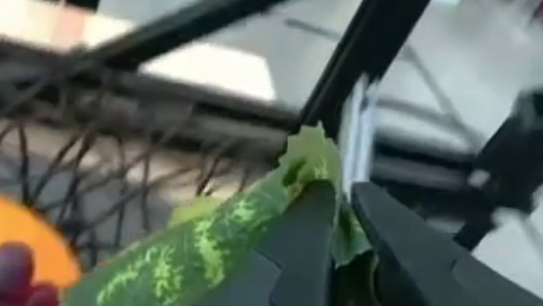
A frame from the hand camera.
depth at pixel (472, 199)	0.58 metres.
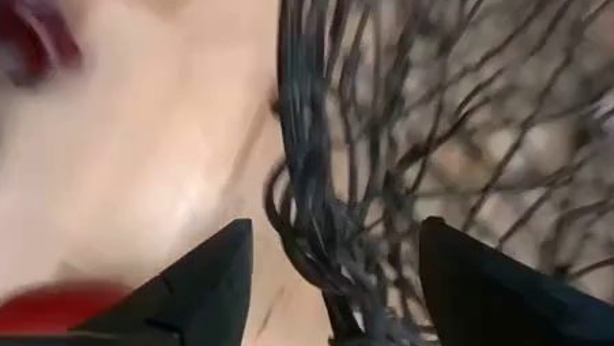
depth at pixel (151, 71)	0.22 metres.
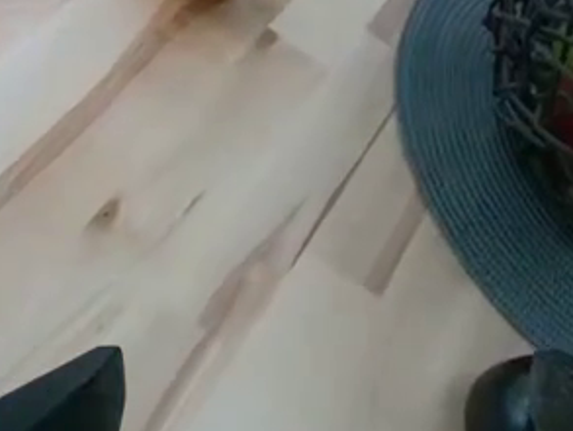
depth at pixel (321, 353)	0.32 metres.
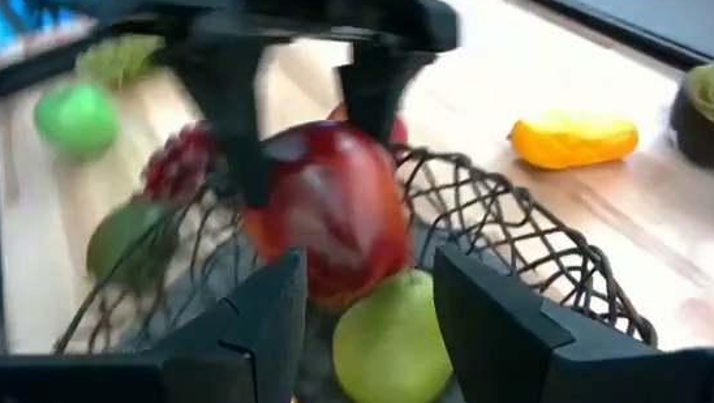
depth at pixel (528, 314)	0.07 metres.
